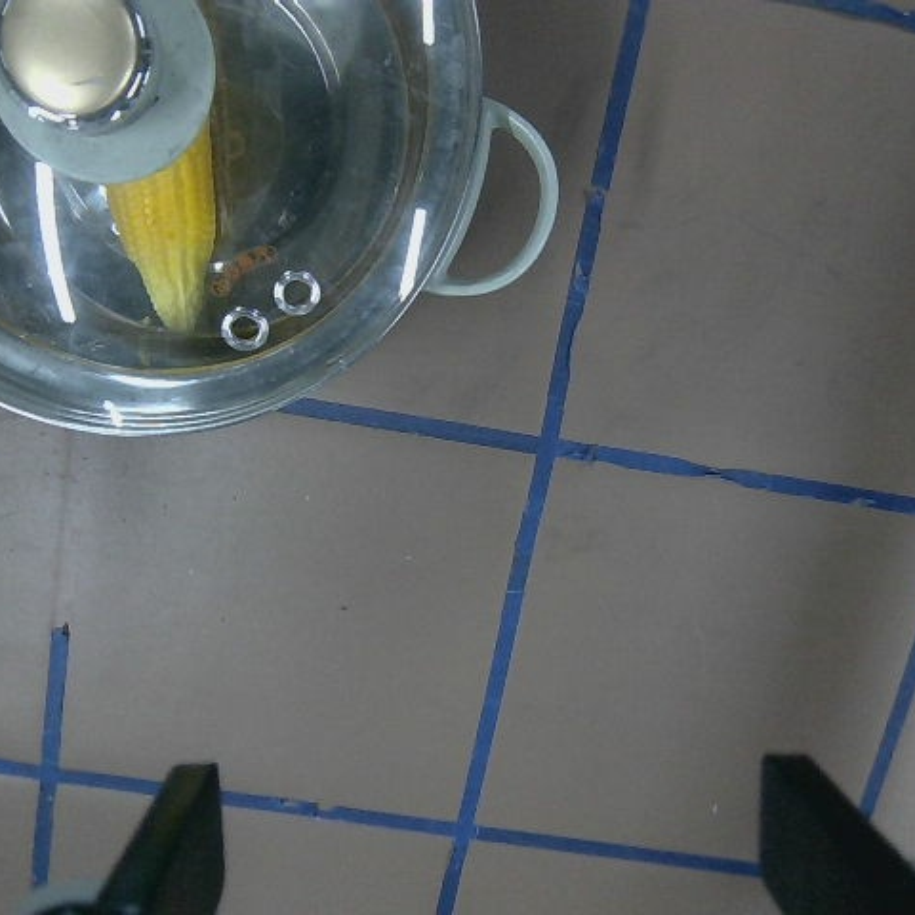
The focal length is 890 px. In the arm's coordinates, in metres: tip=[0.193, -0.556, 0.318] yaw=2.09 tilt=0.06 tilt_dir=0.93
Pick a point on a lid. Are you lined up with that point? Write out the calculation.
Lid: pixel (231, 208)
Spot straight below the gripper: (428, 466)
Error right in the image ≈ -0.091 m
Error up in the image ≈ 0.131 m
Image right, in the arm's axes = (cos(yaw), sin(yaw)) = (cos(2.09), sin(2.09)) = (-0.496, 0.868)
Image up, in the arm's axes = (-sin(yaw), cos(yaw)) = (-0.868, -0.496)
Move = error right × image right + error up × image up = -0.091 × (-0.496, 0.868) + 0.131 × (-0.868, -0.496) = (-0.069, -0.144) m
Goal = tip + move = (0.193, -0.556) + (-0.069, -0.144) = (0.124, -0.700) m
Length of the move = √((-0.069)² + (-0.144)²) = 0.160 m
Lined up (within 0.02 m)? 0.160 ≥ 0.02, so no
